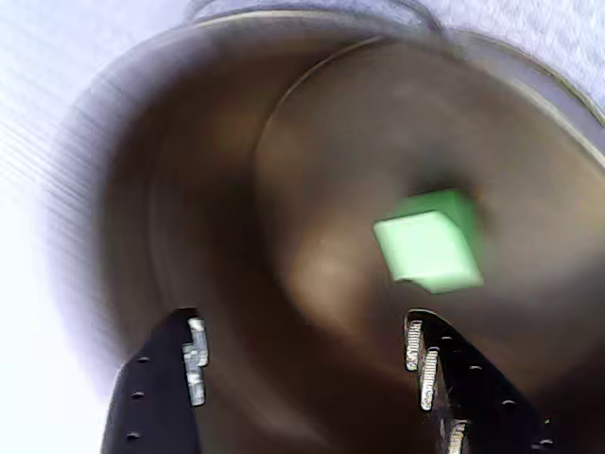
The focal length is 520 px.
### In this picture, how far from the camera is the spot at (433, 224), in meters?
Approximately 0.186 meters.

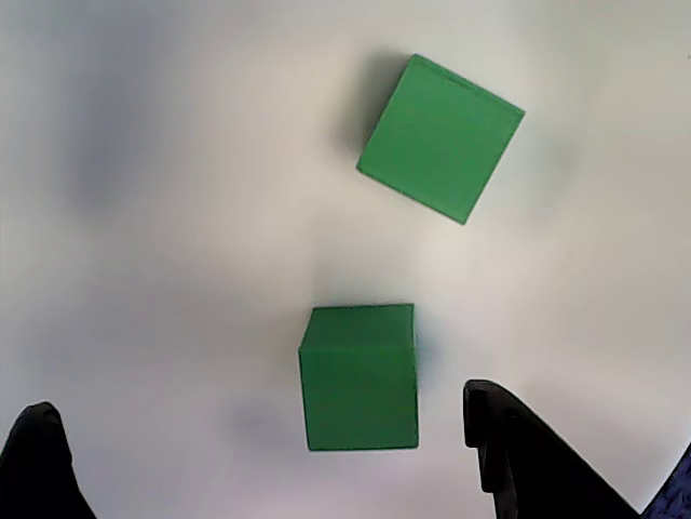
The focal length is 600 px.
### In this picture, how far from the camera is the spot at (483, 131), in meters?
Approximately 0.099 meters.

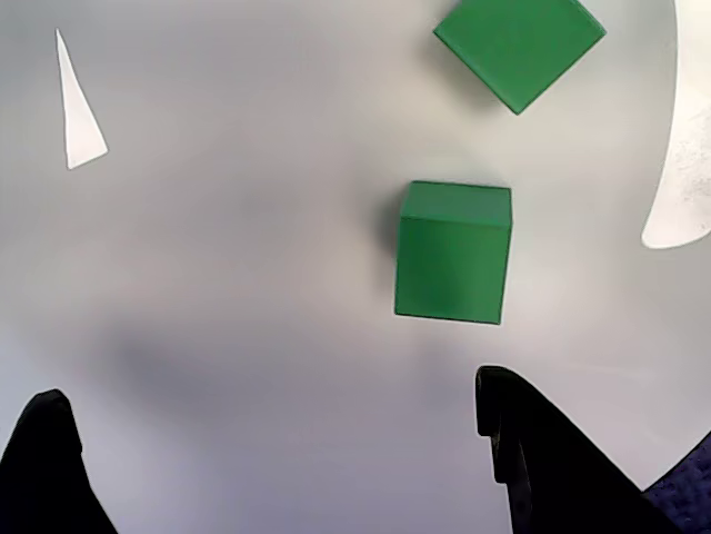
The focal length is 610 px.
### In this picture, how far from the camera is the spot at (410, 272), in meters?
Approximately 0.121 meters.

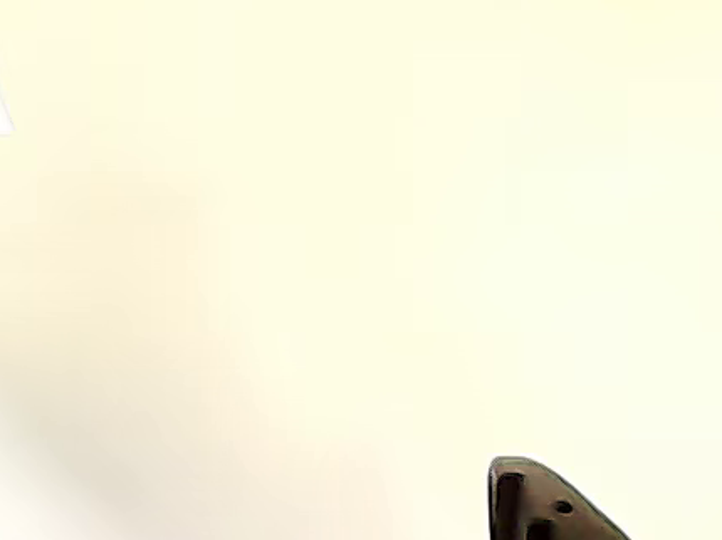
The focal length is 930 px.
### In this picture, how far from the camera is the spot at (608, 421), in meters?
Approximately 0.176 meters.

